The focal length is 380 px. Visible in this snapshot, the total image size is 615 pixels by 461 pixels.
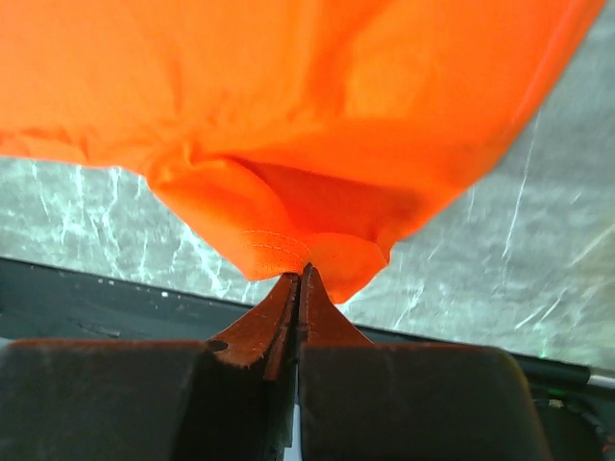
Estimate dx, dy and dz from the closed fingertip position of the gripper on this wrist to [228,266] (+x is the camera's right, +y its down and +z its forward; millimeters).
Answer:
(-58, 9, 126)

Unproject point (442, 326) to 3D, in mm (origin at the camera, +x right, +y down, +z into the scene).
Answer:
(87, 66, 257)

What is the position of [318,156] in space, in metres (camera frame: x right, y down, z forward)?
(0.002, -0.039, 0.202)

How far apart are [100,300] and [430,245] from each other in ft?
0.958

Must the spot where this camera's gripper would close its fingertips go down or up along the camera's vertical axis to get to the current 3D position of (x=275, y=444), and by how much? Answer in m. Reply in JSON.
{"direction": "down", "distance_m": 0.025}

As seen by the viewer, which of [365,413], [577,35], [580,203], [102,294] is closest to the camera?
[365,413]

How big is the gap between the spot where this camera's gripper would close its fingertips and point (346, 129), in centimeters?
8.4

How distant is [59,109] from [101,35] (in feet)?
0.195

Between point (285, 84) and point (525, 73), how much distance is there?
107 mm

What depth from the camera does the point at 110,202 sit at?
0.268 m

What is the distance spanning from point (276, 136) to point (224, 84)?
0.122 feet

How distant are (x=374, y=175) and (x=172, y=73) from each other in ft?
0.392

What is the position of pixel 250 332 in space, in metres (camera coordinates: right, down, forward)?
(-0.014, 0.023, 0.083)

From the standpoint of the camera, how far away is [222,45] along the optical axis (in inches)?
7.27

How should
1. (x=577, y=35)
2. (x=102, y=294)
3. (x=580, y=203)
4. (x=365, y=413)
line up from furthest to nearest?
(x=102, y=294)
(x=580, y=203)
(x=577, y=35)
(x=365, y=413)

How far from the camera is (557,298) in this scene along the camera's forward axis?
8.68 inches

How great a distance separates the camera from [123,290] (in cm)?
32.3

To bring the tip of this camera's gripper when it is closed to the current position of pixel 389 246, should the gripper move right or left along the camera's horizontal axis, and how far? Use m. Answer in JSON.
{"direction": "right", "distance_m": 0.049}

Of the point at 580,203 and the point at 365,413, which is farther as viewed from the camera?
the point at 580,203

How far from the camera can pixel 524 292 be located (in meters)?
0.224

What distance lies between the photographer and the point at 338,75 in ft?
0.589

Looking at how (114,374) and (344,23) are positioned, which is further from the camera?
(344,23)

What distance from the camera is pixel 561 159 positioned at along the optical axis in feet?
0.580

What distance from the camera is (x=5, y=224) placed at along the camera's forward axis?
0.316 meters

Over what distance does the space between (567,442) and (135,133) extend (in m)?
0.314

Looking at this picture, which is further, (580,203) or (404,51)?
(580,203)

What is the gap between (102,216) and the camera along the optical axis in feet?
0.917
